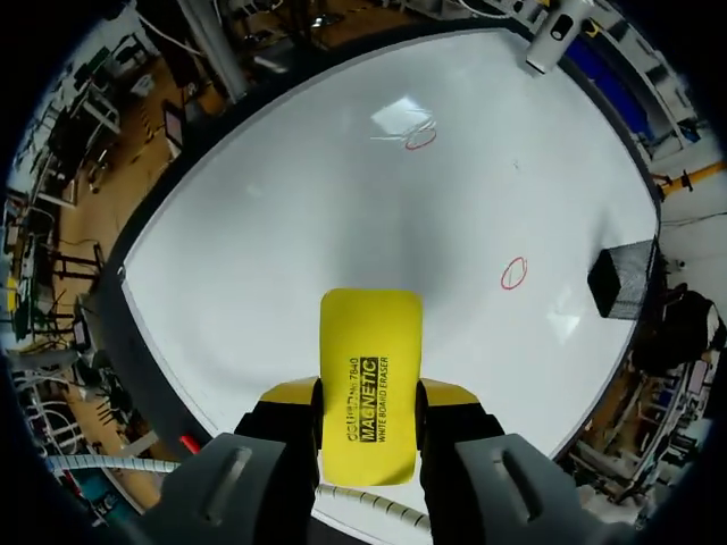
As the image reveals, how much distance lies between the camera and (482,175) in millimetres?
205

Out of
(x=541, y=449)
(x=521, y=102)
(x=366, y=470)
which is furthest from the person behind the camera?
(x=521, y=102)

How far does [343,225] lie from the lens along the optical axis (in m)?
0.20

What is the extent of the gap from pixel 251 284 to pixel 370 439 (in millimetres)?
161

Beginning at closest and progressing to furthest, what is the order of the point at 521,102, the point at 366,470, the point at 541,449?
the point at 366,470
the point at 541,449
the point at 521,102

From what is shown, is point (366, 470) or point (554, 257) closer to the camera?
point (366, 470)

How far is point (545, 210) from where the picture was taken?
0.21m

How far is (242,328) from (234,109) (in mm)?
259

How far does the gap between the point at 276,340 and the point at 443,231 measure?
17.3cm

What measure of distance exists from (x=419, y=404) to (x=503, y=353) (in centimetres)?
15.1

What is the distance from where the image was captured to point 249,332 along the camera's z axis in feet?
0.62

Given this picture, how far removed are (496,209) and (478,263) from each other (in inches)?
2.37

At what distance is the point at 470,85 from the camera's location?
0.21 meters

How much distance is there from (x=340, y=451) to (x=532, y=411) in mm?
235

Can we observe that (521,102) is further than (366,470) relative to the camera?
Yes

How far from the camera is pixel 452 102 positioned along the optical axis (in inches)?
8.29

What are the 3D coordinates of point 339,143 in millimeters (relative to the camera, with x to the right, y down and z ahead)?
(-29, -128, 202)

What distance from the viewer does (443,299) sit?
197 millimetres

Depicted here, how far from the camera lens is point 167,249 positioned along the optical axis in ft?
0.63

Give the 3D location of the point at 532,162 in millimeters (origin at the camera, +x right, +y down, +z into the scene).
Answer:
(191, -135, 209)

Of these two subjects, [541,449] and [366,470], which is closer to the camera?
[366,470]

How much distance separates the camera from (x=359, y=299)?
103 mm

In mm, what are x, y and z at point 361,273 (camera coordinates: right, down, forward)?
(-6, -4, 196)
